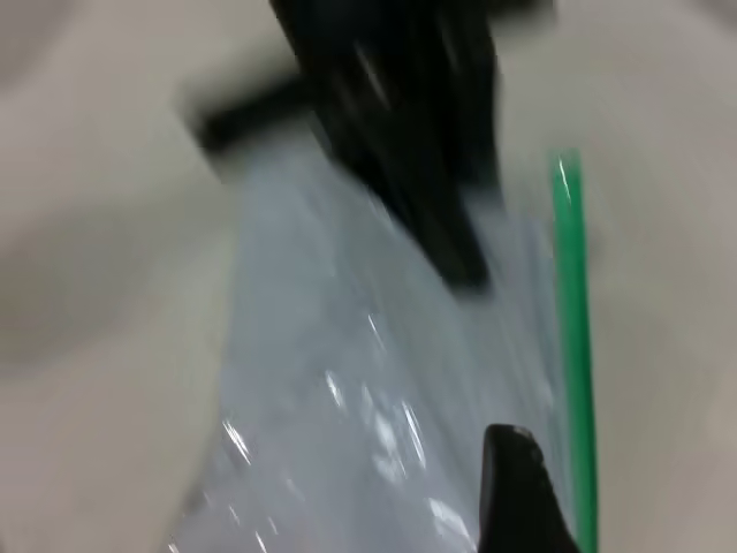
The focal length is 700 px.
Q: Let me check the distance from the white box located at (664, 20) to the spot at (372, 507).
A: I can't tell, because I don't see any white box.
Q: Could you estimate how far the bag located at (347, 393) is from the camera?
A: 41.9 cm, roughly.
